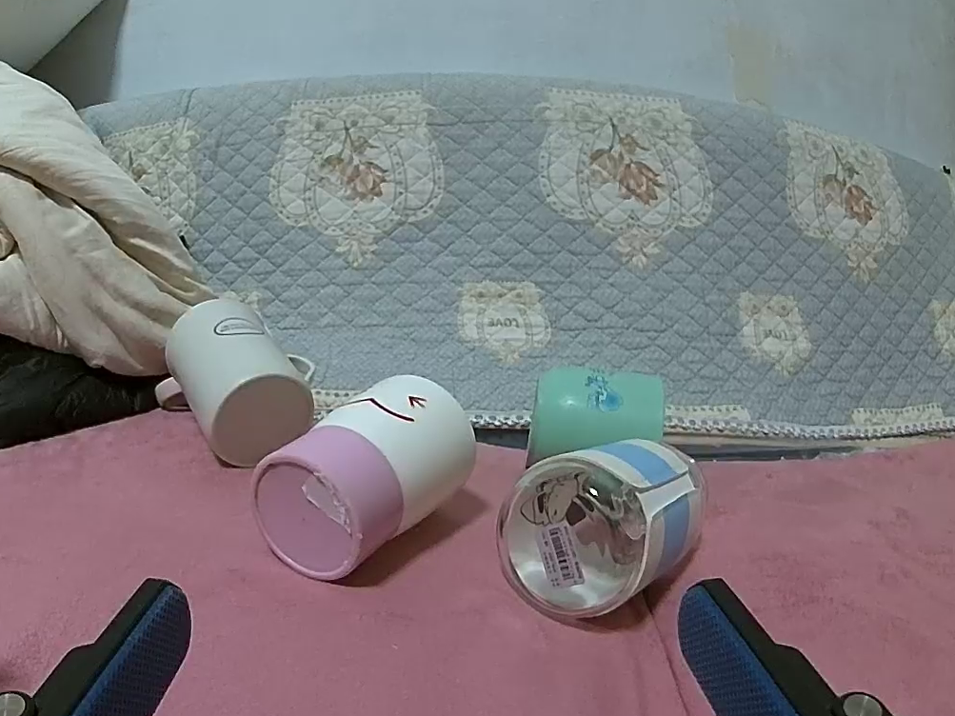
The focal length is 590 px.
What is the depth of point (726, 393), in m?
0.526
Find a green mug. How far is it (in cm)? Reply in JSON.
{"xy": [582, 408], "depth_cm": 38.2}
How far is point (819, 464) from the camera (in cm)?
43.2
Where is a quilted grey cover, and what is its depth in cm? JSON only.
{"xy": [471, 232], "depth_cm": 57.9}
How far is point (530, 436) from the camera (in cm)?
39.6
